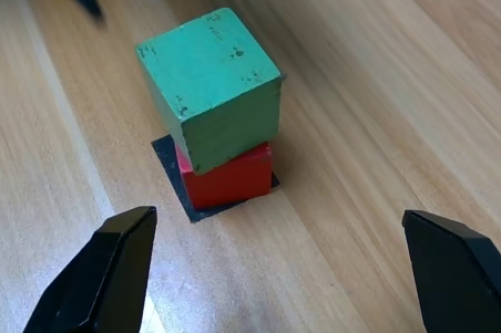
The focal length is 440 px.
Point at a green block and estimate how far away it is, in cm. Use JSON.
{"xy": [213, 80], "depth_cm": 16.4}
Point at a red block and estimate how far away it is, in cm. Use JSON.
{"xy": [241, 179], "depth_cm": 20.8}
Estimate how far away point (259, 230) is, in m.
0.222
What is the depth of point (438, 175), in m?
0.234
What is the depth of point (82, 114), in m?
0.253
